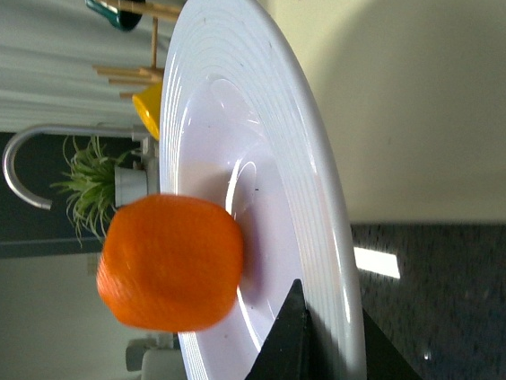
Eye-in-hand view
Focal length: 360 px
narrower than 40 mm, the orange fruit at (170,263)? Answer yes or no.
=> no
